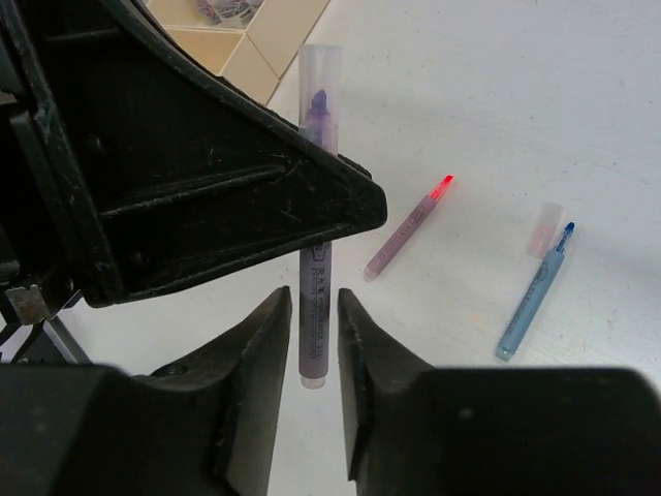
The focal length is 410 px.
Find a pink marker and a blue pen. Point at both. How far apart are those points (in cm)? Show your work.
Pink marker: at (416, 217), depth ≈ 32.7 cm
Blue pen: at (552, 262), depth ≈ 27.1 cm
Gap in the image plane ≈ 8.8 cm
Depth gap = 32.7 - 27.1 = 5.6 cm
Straight-line distance = √(gap in the image plane² + depth gap²) = √(8.8² + 5.6²) = 10.4 cm
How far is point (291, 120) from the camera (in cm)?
44.1
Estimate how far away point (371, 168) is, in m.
0.374
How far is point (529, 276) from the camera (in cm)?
28.3
